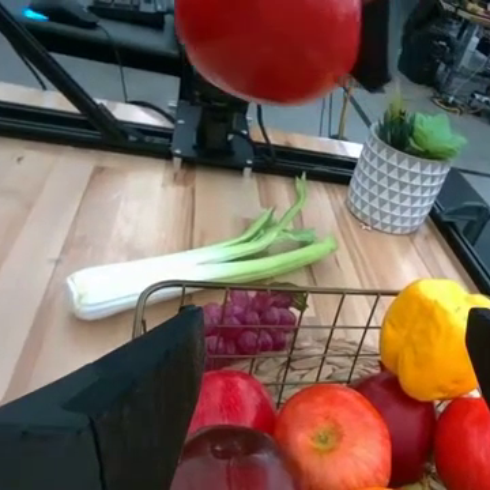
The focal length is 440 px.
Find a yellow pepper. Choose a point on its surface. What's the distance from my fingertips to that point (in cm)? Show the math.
Where the fingertips would meet: at (344, 323), depth ≈ 10.9 cm
Yellow pepper: at (423, 353), depth ≈ 29.5 cm
Ahead = object depth − fingertip depth = 29.5 − 10.9 = 18.6 cm
Right of the fingertips ≈ 7.1 cm
Down from the fingertips ≈ 5.2 cm
Distance = √(ahead² + right² + down²) = √(18.6² + 7.1² + 5.2²) = 20.6 cm
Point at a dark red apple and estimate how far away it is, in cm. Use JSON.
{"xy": [233, 460], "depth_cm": 20.0}
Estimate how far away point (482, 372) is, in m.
0.100
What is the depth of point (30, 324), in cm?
38.4
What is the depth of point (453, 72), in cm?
469.7
